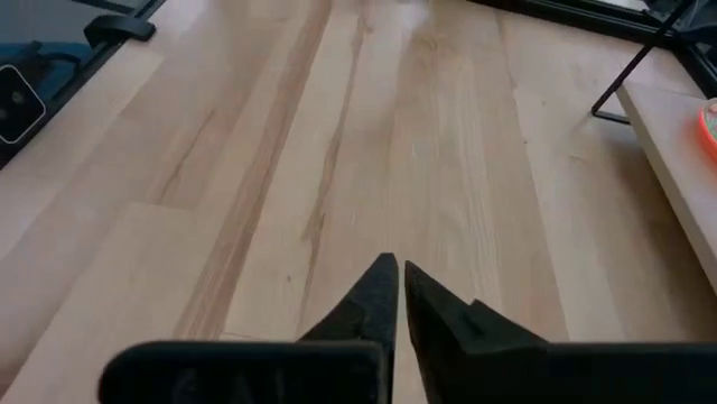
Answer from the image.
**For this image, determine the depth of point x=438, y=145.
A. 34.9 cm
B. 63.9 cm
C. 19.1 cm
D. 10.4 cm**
A.

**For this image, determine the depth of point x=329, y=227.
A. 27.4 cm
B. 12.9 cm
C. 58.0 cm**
A.

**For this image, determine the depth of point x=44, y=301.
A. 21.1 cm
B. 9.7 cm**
A.

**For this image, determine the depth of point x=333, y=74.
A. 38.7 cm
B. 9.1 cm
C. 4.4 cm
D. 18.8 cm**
A.

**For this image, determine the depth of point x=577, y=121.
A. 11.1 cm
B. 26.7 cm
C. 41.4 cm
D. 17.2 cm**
C.

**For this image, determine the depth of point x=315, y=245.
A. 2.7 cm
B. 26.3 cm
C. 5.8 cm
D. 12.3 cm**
B.

